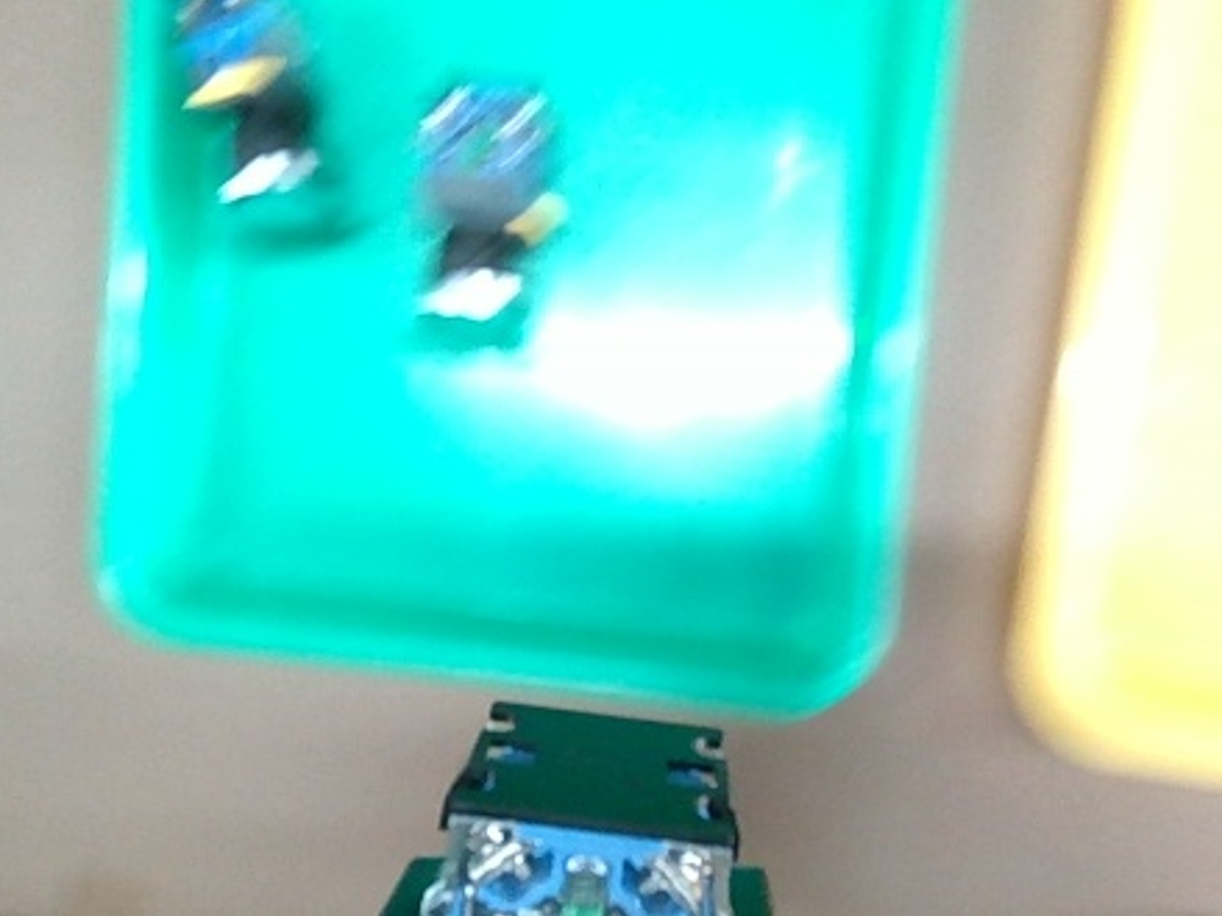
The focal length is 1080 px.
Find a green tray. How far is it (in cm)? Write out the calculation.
Position in the image: (630, 488)
Opposite edges: (113, 238), (924, 292)
Apparent size = sqrt((924 - 113)^2 + (292 - 238)^2) = 813 px
Actual size ≈ 25.4 cm
Depth = focal length * actual size / apparent size = 1080 * 25.4 / 813 = 33.7 cm
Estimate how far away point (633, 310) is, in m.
0.350
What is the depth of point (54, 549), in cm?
37.1
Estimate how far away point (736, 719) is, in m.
0.357
